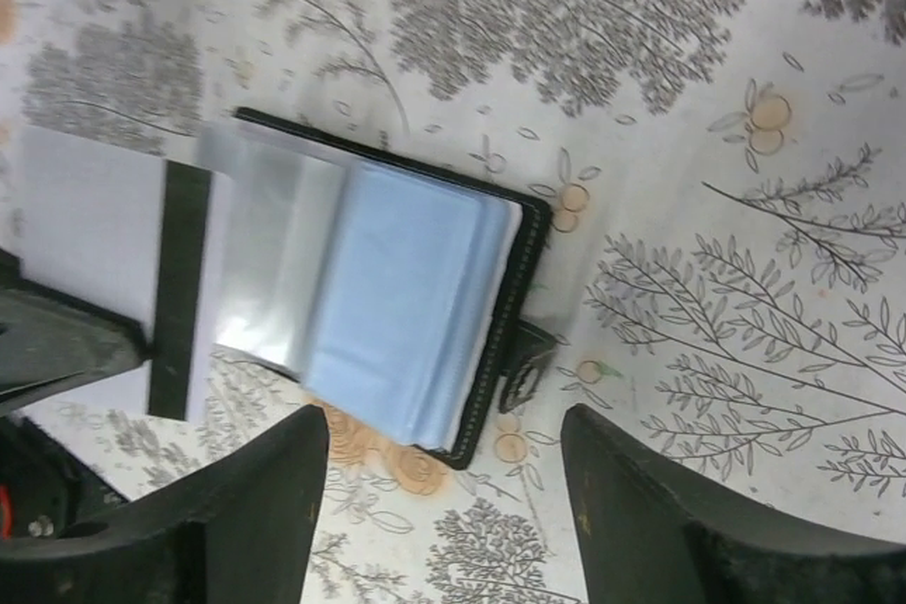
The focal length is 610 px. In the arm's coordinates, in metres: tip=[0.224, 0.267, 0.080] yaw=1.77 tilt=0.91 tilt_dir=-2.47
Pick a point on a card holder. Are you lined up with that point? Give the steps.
Card holder: at (509, 347)
Where the gripper would land if lowered straight down: (551, 378)
Gap right in the image: about -0.014 m
Gap up in the image: about 0.010 m
Image right, in the arm's axes = (cos(yaw), sin(yaw)) = (cos(1.77), sin(1.77)) = (-0.198, 0.980)
Image up, in the arm's axes = (-sin(yaw), cos(yaw)) = (-0.980, -0.198)
Move = gap right * image right + gap up * image up = -0.014 * (-0.198, 0.980) + 0.010 * (-0.980, -0.198) = (-0.007, -0.016) m
New position = tip + move = (0.224, 0.267) + (-0.007, -0.016) = (0.217, 0.251) m
Distance to move = sqrt((-0.007)^2 + (-0.016)^2) = 0.017 m
Lined up (within 0.02 m)? 0.017 < 0.02, so yes
